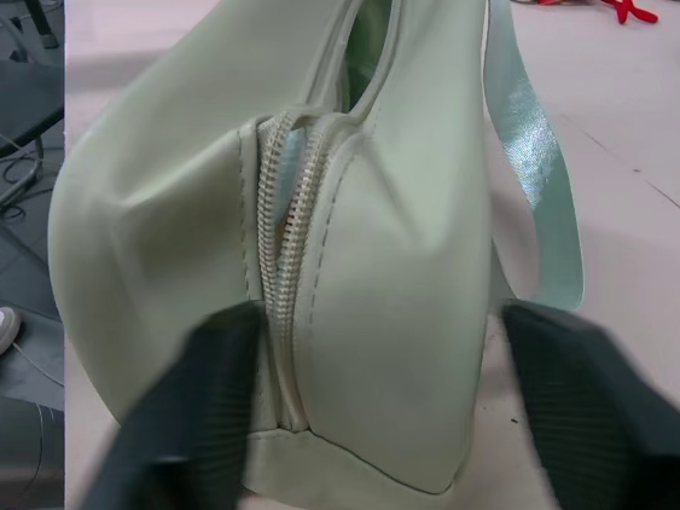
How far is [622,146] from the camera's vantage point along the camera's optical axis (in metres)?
0.35

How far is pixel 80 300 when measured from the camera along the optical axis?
9.5 cm

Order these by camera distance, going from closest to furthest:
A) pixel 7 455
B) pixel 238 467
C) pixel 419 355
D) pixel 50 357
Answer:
pixel 238 467, pixel 419 355, pixel 7 455, pixel 50 357

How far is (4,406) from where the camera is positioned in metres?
0.40

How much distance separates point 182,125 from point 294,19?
46 millimetres

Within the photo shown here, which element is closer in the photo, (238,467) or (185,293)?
(238,467)

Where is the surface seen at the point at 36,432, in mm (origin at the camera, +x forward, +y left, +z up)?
(407, 263, -154)

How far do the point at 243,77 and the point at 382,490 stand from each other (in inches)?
4.31

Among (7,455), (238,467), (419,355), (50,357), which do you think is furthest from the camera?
(50,357)

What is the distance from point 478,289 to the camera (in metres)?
0.10

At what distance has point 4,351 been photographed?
0.98 m

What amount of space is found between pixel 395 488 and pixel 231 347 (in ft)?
0.23

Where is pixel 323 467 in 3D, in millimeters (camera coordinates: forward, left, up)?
(116, 4, -52)

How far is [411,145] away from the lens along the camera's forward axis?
10.6cm

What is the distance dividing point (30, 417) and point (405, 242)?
452 mm

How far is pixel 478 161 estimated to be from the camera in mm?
104

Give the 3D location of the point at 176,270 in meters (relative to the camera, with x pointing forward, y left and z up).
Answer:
(0.099, 0.034, -0.003)

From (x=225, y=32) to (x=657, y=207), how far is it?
290mm

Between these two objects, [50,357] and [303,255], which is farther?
[50,357]

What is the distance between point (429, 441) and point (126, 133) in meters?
0.09

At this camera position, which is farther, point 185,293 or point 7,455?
point 7,455

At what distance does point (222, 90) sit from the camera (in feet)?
0.37

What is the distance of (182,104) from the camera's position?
10.9 centimetres
